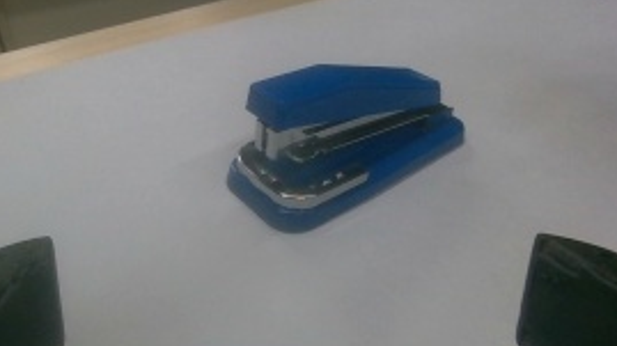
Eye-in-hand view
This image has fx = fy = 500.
The breadth of the blue stapler is about 6.7 cm.
The span of the blue stapler along its longest direction is 11.6 cm.
